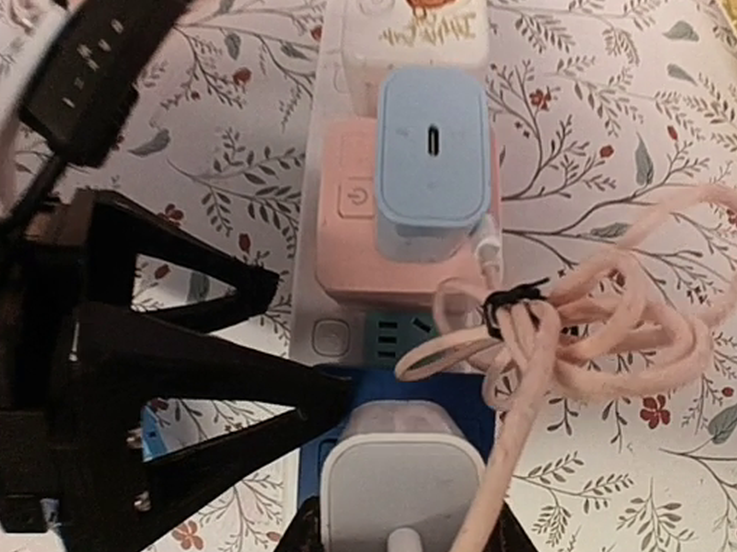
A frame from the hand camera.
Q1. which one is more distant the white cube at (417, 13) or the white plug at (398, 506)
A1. the white cube

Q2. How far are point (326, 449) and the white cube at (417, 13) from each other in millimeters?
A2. roughly 157 mm

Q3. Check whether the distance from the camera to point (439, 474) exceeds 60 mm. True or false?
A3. true

